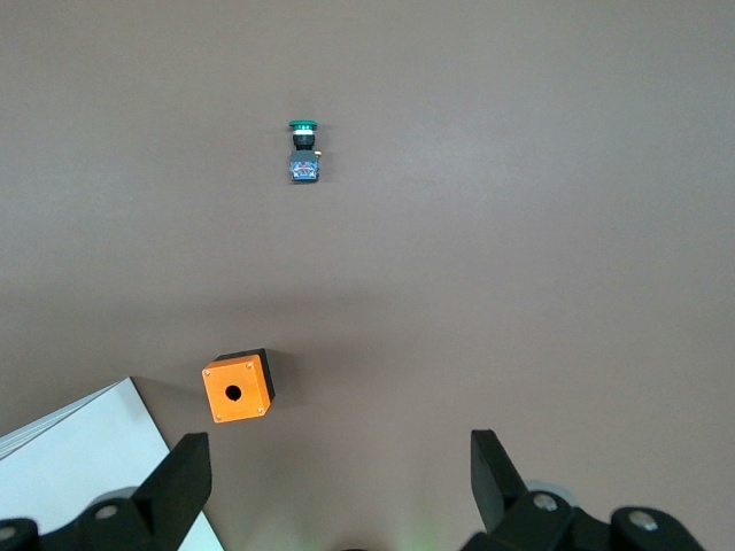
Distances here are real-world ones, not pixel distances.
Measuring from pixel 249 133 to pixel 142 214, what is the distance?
0.635 feet

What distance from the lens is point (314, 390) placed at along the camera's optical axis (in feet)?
2.17

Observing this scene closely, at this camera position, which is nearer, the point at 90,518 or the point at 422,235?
the point at 90,518

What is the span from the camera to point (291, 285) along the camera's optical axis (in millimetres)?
638

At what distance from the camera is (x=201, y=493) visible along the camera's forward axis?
14.2cm

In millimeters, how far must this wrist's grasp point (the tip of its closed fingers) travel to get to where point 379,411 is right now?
517

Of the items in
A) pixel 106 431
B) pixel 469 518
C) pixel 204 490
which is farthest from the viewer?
pixel 469 518

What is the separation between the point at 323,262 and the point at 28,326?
18.13 inches

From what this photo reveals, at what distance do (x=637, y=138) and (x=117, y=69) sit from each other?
711 mm

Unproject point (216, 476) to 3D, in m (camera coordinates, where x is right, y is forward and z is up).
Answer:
(-0.239, 0.687, -0.311)

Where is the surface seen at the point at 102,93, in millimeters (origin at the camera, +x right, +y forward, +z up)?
(-371, 610, 255)

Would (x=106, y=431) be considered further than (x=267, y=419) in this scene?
No

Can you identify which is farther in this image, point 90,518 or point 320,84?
point 320,84

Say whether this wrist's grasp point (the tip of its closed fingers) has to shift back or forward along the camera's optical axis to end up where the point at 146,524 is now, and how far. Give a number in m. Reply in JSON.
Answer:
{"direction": "back", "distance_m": 0.054}

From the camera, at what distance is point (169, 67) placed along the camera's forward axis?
0.60 meters

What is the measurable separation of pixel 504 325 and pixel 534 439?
0.595 feet

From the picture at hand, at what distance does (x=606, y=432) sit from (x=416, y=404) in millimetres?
284

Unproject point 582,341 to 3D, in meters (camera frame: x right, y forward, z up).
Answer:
(0.303, 0.632, -0.092)

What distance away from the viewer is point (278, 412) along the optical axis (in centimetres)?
66.7

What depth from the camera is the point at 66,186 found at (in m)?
0.63

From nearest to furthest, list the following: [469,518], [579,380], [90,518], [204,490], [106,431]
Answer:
[90,518]
[204,490]
[106,431]
[579,380]
[469,518]

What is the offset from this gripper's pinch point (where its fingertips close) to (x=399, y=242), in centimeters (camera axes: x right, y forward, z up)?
(5.1, 45.9, 10.8)

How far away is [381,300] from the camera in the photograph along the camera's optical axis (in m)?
0.64

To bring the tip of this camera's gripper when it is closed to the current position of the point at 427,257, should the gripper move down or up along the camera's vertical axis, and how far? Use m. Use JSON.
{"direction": "up", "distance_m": 0.087}

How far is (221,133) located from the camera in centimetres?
61.1

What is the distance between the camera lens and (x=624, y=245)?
609 mm

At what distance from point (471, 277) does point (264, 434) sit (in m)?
0.39
